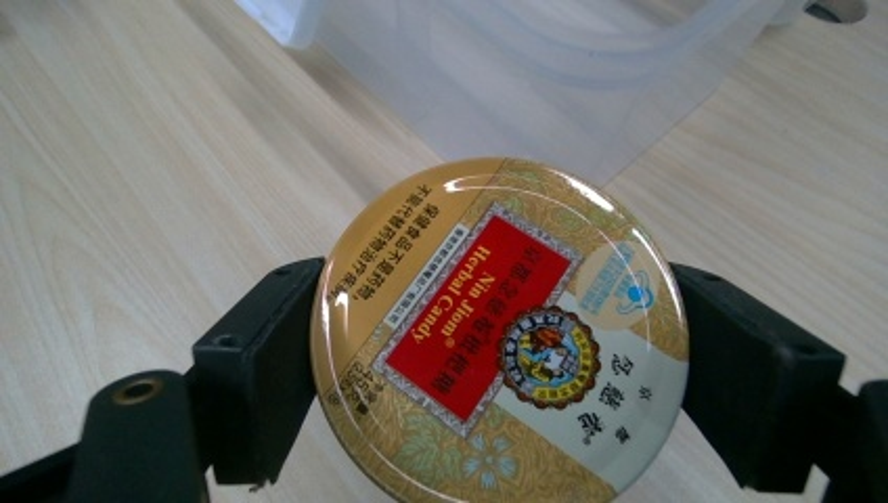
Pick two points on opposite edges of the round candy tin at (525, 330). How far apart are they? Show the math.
Physical span ≈ 6.0 cm
Endpoints: (315, 330), (685, 330)
Span in the image = 685 - 315 = 370 px
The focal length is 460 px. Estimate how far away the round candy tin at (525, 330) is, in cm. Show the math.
Distance from the camera = focal length × physical span / span in the image = 460 × 6.0 / 370 = 7.5 cm
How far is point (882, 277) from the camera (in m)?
0.21
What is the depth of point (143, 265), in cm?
20.3
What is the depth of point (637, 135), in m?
0.24
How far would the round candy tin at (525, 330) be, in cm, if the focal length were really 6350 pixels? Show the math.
Distance from the camera = focal length × physical span / span in the image = 6350 × 6.0 / 370 = 103.0 cm
